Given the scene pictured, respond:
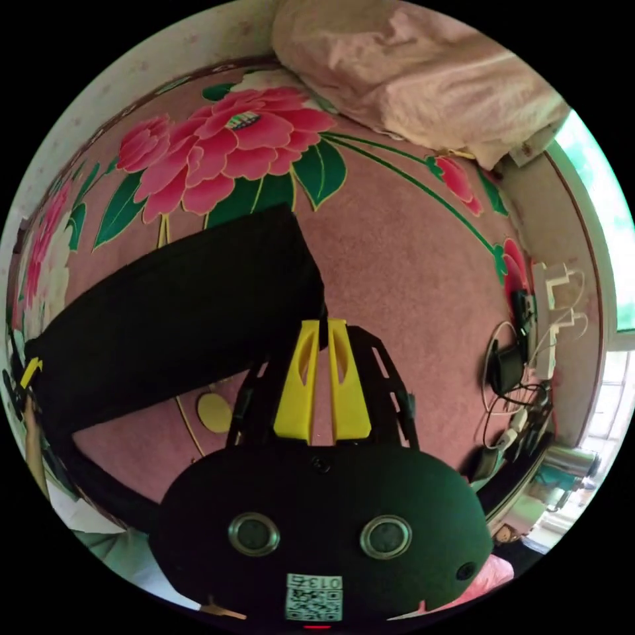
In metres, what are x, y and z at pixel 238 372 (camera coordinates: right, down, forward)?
(-0.096, 0.059, 0.202)

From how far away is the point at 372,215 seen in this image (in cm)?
23.9

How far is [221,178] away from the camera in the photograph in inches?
8.56

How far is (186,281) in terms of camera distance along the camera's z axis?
20.1 centimetres

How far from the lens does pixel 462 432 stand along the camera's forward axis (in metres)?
0.240

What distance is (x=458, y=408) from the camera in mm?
239

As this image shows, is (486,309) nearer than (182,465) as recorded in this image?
No

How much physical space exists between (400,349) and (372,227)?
0.567 feet

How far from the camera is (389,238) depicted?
0.239 meters

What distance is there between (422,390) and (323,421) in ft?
0.474

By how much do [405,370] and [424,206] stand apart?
271 millimetres

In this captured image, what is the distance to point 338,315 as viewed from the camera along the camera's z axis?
8.78 inches

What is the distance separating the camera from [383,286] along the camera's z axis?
0.763ft

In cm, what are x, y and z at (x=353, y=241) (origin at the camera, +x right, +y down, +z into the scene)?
(4.5, -10.8, 23.3)

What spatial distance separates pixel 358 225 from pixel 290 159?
16.4 cm

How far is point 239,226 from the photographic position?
0.706ft

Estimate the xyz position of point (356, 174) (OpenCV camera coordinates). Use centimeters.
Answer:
(6.0, -23.7, 24.3)

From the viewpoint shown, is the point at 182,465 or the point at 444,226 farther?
the point at 444,226

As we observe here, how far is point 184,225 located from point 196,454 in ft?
1.067

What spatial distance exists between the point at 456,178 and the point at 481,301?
0.293 metres
